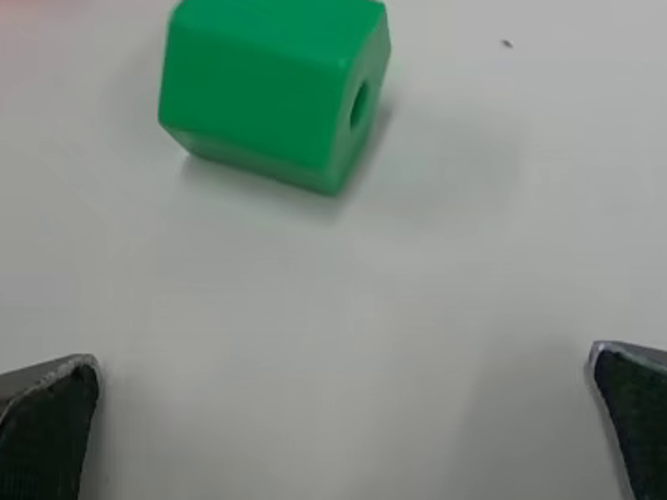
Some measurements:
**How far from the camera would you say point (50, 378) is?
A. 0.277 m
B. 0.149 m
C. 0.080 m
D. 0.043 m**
C

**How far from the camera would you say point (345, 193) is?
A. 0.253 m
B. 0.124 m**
B

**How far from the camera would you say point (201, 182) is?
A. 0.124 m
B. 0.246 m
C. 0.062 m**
A

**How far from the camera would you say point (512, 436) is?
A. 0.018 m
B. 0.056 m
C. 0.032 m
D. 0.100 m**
D

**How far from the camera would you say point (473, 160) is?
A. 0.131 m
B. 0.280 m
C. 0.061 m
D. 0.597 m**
A

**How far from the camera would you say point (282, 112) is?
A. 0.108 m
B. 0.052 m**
A

